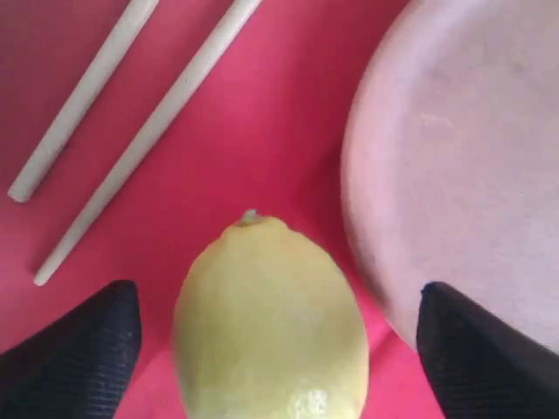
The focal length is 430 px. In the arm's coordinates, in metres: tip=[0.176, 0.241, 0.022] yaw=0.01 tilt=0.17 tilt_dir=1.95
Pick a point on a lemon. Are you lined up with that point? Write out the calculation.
Lemon: pixel (271, 323)
Where the gripper would land: (283, 313)
Error right in the picture ≈ -0.002 m
Error up in the picture ≈ 0.005 m, ignoring height (the point only appears below the landing spot because of the viewpoint)
Picture right, in the arm's axes = (cos(yaw), sin(yaw)) = (cos(0.01), sin(0.01)) = (1.000, 0.010)
Picture up, in the arm's axes = (-sin(yaw), cos(yaw)) = (-0.010, 1.000)
Move = error right * picture right + error up * picture up = -0.002 * (1.000, 0.010) + 0.005 * (-0.010, 1.000) = (-0.002, 0.005) m
Target = tip + move = (0.176, 0.241) + (-0.002, 0.005) = (0.174, 0.246) m
Length of the move = sqrt((-0.002)^2 + 0.005^2) = 0.005 m
Lined up (within 0.02 m)? 0.005 < 0.02, so yes
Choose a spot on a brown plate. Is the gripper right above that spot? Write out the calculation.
Brown plate: pixel (463, 157)
Where the gripper would land: (283, 313)
Error right in the picture ≈ 0.055 m
Error up in the picture ≈ 0.041 m
Picture right, in the arm's axes = (cos(yaw), sin(yaw)) = (cos(0.01), sin(0.01)) = (1.000, 0.010)
Picture up, in the arm's axes = (-sin(yaw), cos(yaw)) = (-0.010, 1.000)
Move = error right * picture right + error up * picture up = 0.055 * (1.000, 0.010) + 0.041 * (-0.010, 1.000) = (0.055, 0.042) m
Target = tip + move = (0.176, 0.241) + (0.055, 0.042) = (0.231, 0.283) m
Length of the move = sqrt(0.055^2 + 0.042^2) = 0.069 m
Lined up (within 0.02 m)? 0.069 >= 0.02, so no
